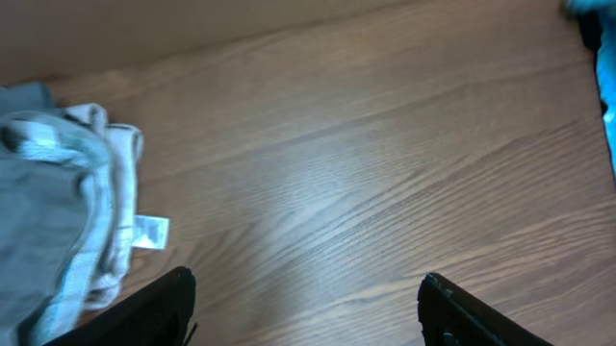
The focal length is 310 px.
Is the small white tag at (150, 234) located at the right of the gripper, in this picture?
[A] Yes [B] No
[B]
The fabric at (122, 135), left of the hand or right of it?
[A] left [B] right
[A]
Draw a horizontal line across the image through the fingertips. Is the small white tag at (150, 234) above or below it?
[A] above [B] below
[A]
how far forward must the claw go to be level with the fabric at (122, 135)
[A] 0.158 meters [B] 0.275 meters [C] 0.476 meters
[B]
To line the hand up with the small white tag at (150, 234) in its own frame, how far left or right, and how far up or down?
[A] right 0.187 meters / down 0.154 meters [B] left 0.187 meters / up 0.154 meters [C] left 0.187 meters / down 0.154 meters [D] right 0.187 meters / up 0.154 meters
[C]
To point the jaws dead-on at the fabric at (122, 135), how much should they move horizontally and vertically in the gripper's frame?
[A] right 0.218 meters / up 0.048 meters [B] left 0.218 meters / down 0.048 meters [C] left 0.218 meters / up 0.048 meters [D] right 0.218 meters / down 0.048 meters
[B]
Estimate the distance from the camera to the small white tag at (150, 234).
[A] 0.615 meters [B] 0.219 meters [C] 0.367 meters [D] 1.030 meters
[C]
